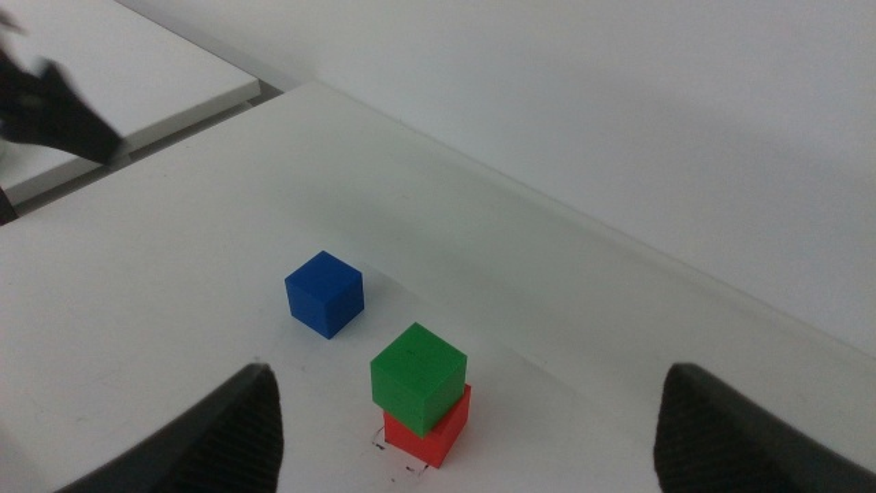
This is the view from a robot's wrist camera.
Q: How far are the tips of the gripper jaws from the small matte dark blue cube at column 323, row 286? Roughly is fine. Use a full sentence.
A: Measured from the fingertips, the small matte dark blue cube at column 323, row 286 is 442 millimetres away.
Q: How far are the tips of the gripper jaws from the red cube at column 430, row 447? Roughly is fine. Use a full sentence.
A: Measured from the fingertips, the red cube at column 430, row 447 is 372 millimetres away.
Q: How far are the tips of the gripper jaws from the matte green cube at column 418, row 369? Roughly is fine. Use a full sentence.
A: Measured from the fingertips, the matte green cube at column 418, row 369 is 319 millimetres away.
